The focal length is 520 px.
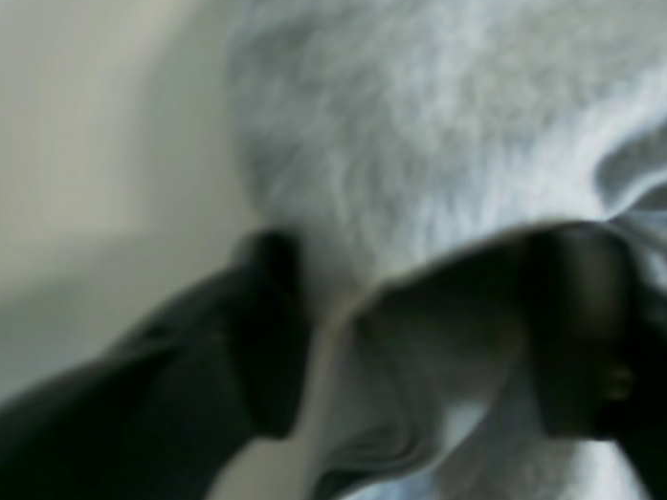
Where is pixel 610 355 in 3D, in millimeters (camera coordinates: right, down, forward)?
(45, 17, 77)

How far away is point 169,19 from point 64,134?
0.110 ft

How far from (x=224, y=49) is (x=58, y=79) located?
0.119ft

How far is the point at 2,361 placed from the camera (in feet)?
0.431

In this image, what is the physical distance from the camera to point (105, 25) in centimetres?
12.4

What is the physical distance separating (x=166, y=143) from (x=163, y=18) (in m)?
0.026

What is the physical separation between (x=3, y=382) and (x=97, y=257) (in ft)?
0.119

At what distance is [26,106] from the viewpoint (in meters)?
0.128

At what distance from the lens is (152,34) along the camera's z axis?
123 millimetres

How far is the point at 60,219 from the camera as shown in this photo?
0.128m

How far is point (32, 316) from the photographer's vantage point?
13.0 cm

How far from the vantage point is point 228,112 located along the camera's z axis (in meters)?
0.120

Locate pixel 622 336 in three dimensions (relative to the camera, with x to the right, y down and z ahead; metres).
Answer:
(0.047, 0.014, 0.077)

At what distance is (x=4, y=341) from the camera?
0.431 feet

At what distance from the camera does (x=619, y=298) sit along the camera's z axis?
7.8 centimetres

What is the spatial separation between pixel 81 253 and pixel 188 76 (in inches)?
1.79

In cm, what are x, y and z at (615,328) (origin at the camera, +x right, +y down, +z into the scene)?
(4.6, 1.3, 7.7)
